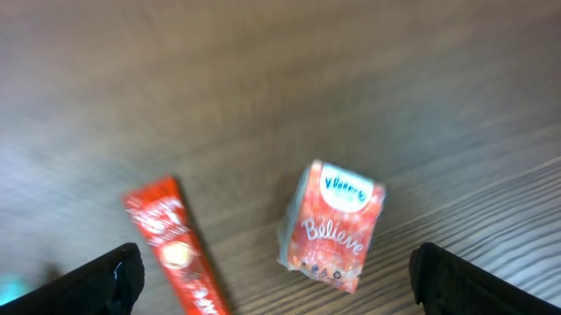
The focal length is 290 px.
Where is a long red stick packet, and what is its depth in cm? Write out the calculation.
Location: (180, 254)
Edges: (158, 261), (200, 244)
Size in the image = sqrt((200 - 158)^2 + (261 - 244)^2) = 45 px
Real size: about 2.8 cm
Distance from the camera = focal length * real size / size in the image = 290 * 2.8 / 45 = 18.0 cm
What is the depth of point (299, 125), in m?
0.215
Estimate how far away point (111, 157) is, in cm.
19.9
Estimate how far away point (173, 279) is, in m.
0.184
